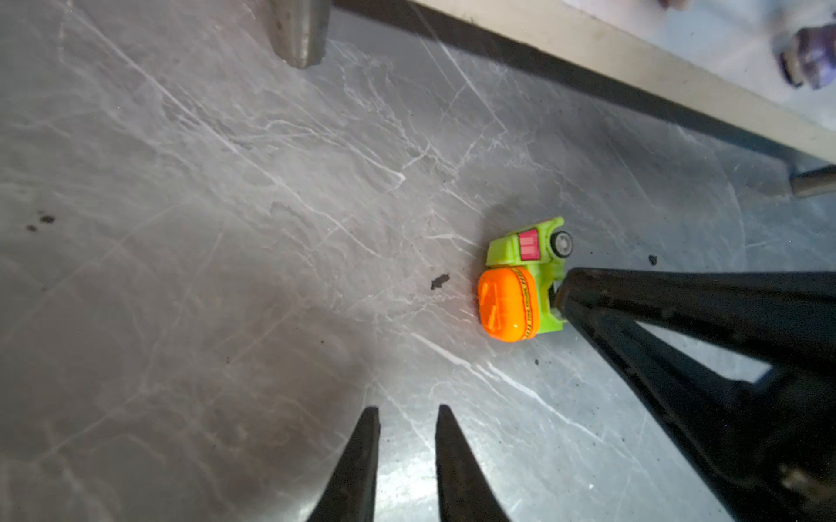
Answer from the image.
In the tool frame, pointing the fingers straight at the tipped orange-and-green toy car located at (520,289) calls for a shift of 1.9 in to the right and 0.9 in up.
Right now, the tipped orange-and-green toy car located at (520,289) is 2.6 in from the gripper tips.
